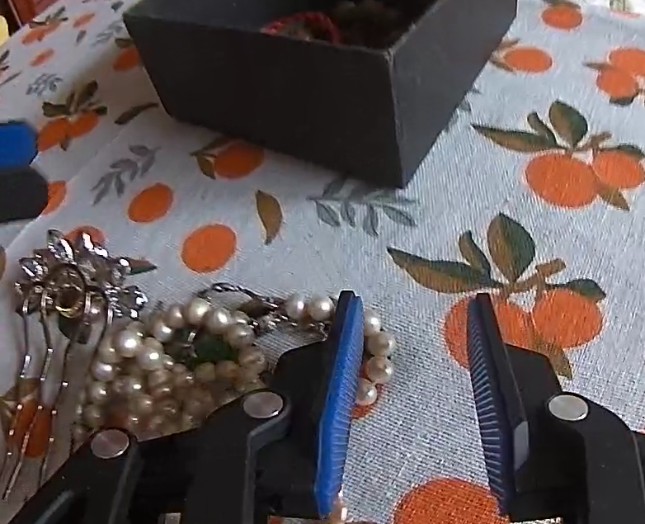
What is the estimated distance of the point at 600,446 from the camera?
0.065 metres

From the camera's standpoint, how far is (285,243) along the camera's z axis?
170 mm

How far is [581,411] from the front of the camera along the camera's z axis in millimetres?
73

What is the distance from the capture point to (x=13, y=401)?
15.6 centimetres

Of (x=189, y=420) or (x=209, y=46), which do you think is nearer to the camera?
(x=189, y=420)

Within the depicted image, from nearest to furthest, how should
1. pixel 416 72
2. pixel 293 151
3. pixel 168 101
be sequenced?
pixel 416 72
pixel 293 151
pixel 168 101

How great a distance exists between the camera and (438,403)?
0.130m

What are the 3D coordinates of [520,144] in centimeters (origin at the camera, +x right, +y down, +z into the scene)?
(7.2, -4.2, 17.3)

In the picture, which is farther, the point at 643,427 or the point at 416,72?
the point at 416,72

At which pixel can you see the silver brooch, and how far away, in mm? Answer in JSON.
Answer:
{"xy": [76, 280], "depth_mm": 167}

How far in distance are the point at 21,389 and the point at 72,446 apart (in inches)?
1.40

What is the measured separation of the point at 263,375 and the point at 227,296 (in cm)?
3.7

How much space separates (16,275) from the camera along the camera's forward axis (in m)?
0.191

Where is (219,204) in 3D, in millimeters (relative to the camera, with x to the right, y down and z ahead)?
(-39, -21, 188)

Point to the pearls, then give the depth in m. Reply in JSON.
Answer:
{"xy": [171, 355], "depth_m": 0.140}

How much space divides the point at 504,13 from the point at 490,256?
12.2 centimetres

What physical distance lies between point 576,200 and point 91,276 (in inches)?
6.63

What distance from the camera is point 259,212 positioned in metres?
0.181

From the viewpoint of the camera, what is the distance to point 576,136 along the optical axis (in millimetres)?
169
